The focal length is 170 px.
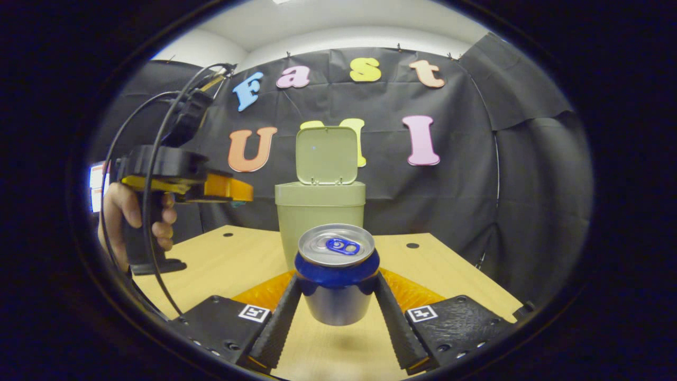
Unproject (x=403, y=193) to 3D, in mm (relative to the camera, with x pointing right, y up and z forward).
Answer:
(307, 17, 787)

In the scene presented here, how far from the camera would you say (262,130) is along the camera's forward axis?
0.852m

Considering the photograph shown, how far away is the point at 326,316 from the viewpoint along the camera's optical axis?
0.111 m

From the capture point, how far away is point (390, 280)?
4.36 inches

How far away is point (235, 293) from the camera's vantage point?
0.302 m

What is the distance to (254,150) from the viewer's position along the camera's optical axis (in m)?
0.851

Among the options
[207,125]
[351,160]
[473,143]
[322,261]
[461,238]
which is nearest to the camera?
[322,261]

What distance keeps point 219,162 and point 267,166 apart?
0.361 metres

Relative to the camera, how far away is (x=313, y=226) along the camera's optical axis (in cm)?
35.8

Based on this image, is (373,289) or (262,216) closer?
(373,289)

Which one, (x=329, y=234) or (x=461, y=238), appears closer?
(x=329, y=234)

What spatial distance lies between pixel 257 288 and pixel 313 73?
123.8 cm

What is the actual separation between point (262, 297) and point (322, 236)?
6.8 centimetres

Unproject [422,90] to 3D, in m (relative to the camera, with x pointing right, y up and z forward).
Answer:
(0.475, 0.695, 0.695)

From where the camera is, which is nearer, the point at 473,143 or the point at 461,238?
the point at 473,143

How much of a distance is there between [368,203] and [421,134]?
19.07 inches

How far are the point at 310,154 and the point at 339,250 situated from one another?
17.83 inches

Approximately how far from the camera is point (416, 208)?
0.783 metres

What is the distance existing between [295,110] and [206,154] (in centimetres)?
69.4

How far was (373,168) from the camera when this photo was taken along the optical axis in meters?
0.814

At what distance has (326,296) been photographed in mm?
97

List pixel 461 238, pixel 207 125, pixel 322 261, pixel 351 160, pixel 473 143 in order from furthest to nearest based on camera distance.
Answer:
1. pixel 207 125
2. pixel 461 238
3. pixel 473 143
4. pixel 351 160
5. pixel 322 261

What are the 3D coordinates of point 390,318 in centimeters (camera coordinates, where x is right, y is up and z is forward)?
(2.9, -8.0, 6.9)
